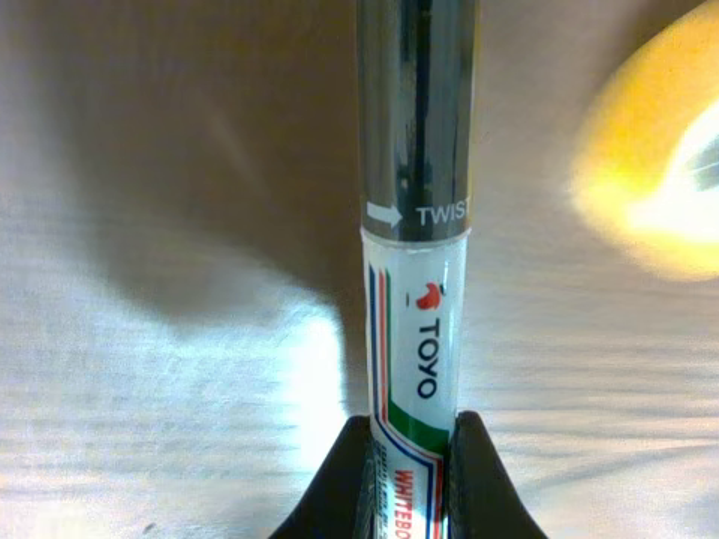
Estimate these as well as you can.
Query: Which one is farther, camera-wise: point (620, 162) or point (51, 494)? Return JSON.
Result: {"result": "point (51, 494)"}
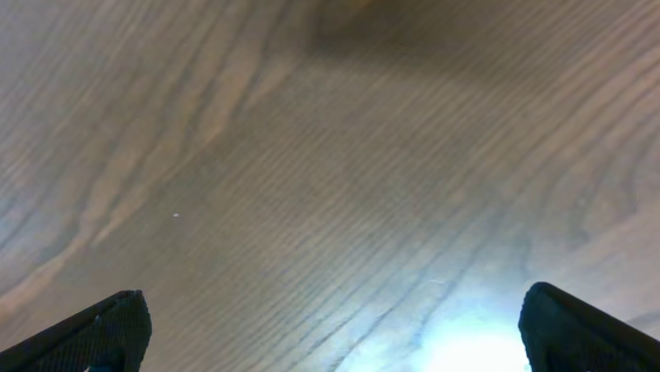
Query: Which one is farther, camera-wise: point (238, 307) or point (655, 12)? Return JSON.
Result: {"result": "point (238, 307)"}
